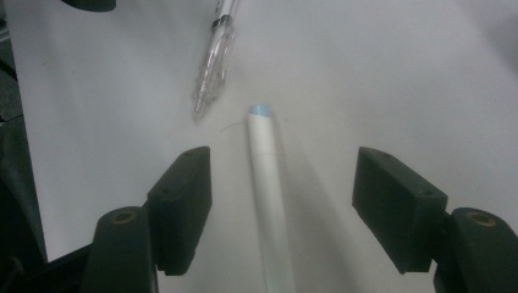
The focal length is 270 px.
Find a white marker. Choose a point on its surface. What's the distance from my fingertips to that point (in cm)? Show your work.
Where the fingertips would meet: at (279, 162), depth ≈ 11.2 cm
White marker: at (275, 256), depth ≈ 12.3 cm
Ahead = object depth - fingertip depth = 12.3 - 11.2 = 1.1 cm
Right of the fingertips ≈ -0.1 cm
Down from the fingertips ≈ 4.5 cm
Straight-line distance = √(ahead² + right² + down²) = √(1.1² + (-0.1)² + 4.5²) = 4.6 cm
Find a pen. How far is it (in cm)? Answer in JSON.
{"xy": [210, 77], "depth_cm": 15.1}
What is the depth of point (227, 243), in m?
0.134
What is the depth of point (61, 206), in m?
0.144
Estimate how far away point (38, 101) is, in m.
0.163
